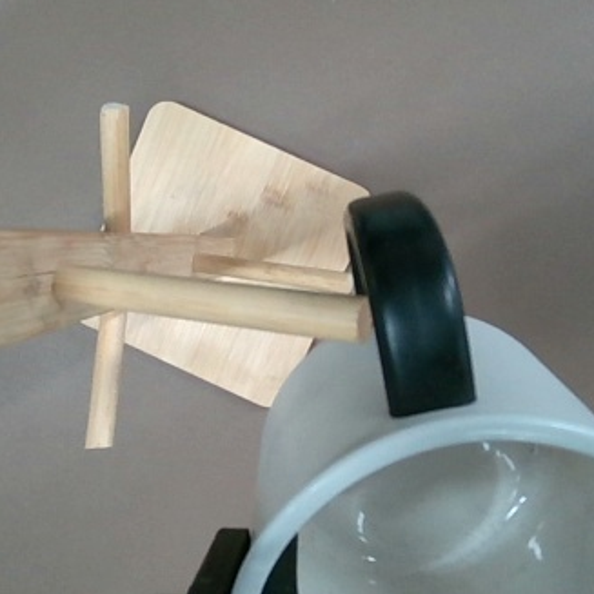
The black handle and the rack peg: which of them is farther from the lens? Reply in plain English.
Answer:
the rack peg
What's your best estimate of how long the black handle is? Reply in plain English.
Answer:
Estimated 1.7 inches.
Any idea how wide the black handle is? Reply in plain English.
Answer:
I'd say 0.7 inches.
